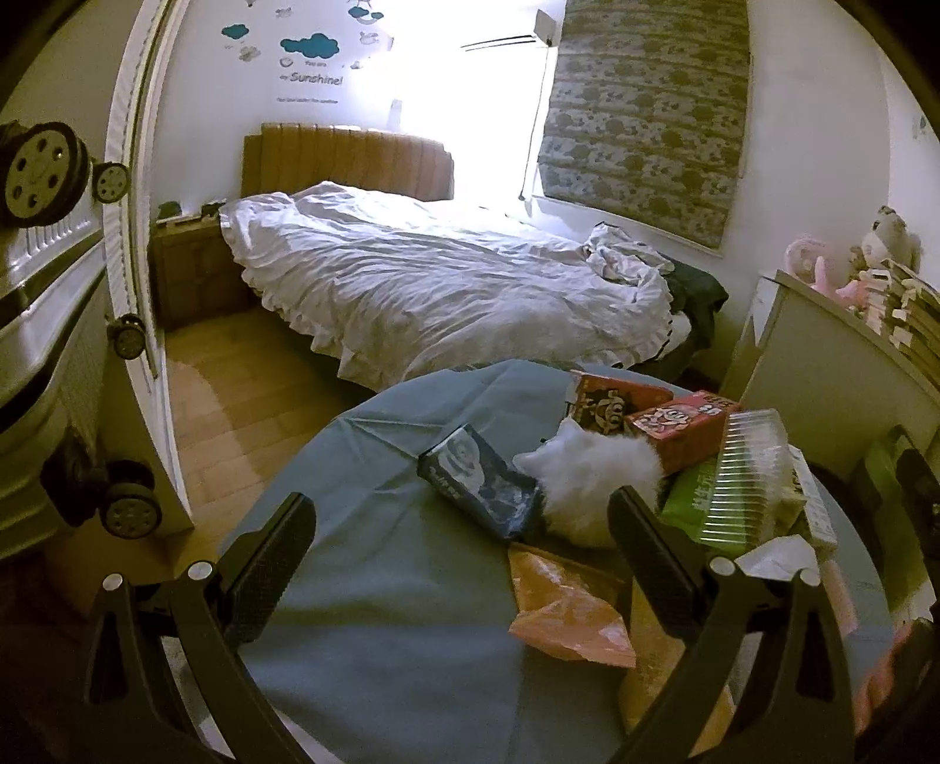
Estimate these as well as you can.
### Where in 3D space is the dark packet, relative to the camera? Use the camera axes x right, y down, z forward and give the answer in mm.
1, 43, 205

